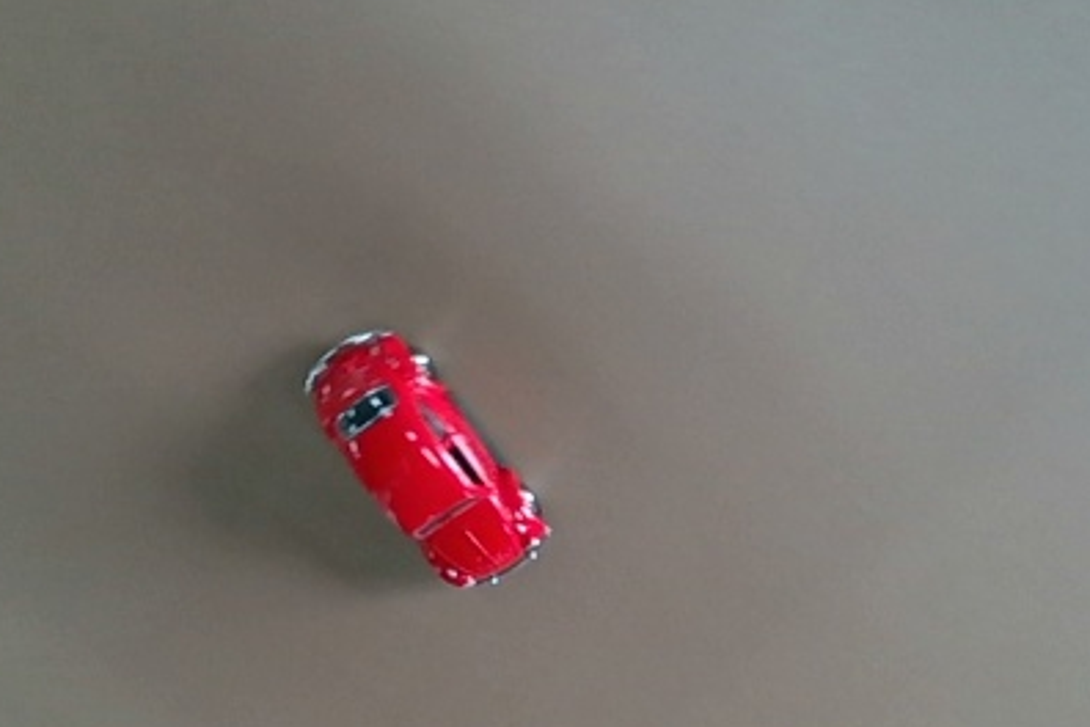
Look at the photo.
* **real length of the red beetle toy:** 10.5 centimetres
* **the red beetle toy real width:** 4.3 centimetres
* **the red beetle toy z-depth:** 37.9 centimetres
